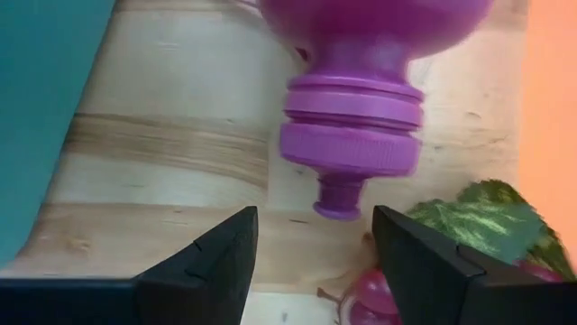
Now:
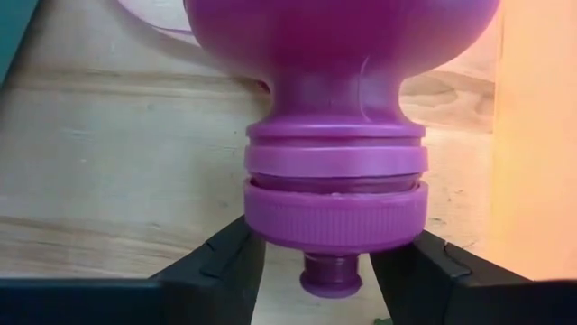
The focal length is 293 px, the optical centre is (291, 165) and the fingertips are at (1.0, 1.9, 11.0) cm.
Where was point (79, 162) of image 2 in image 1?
[169, 69]
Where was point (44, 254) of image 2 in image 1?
[143, 145]
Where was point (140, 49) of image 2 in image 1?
out of view
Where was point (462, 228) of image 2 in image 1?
[496, 123]
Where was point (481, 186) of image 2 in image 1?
[516, 82]
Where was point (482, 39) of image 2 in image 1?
out of view
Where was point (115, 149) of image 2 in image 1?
[197, 57]
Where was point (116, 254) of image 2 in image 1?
[199, 145]
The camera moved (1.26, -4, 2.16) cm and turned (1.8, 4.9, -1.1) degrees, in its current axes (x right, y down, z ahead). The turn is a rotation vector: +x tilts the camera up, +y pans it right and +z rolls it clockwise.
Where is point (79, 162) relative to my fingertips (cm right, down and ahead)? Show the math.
Match in image 1: (169, 69)
Lens distortion: small
Corrected for the turn = (169, 69) rotated by (-1.8, -4.9, 1.1) degrees = (142, 73)
Disparity in y = 73 - 162 = -89 px
Pixels from centre = 73 - 165 = -92 px
Depth = (focal length × move down - pixels from centre × move ahead) / disparity = (293 × (-4) - (-92) × 2.16) / (-89) = (-1172 - (-198.72)) / (-89) = -973.28 / (-89) = 10.9 cm
Right of the camera = (x - centre x) × depth / focal length = (79 - 291) × 10.9 / 293 = -7.9 cm
Down from the camera = (y - centre y) × depth / focal length = (162 - 165) × 10.9 / 293 = -0.1 cm
From the fingertips = (right, down, depth) - fingertips = (-7.9, -0.1, 10.9) - (1.0, 1.9, 11.0) = (-8.9, -2.0, -0.1) cm
Between the fingers? no
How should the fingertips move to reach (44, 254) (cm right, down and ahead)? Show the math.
Match in image 1: (143, 145)
Lens distortion: small
Corrected for the turn = (143, 145) rotated by (-1.8, -4.9, 1.1) degrees = (111, 150)
Disparity in y = 150 - 254 = -104 px
Pixels from centre = 150 - 165 = -15 px
Depth = (focal length × move down - pixels from centre × move ahead) / disparity = (293 × (-4) - (-15) × 2.16) / (-104) = (-1172 - (-32.4)) / (-104) = -1139.6 / (-104) = 11.0 cm
Right of the camera = (x - centre x) × depth / focal length = (44 - 291) × 11.0 / 293 = -9.3 cm
Down from the camera = (y - centre y) × depth / focal length = (254 - 165) × 11.0 / 293 = 3.3 cm
From the fingertips = (right, down, depth) - fingertips = (-9.3, 3.3, 11.0) - (1.0, 1.9, 11.0) = (-10.3, 1.4, 0.0) cm
Between the fingers? no
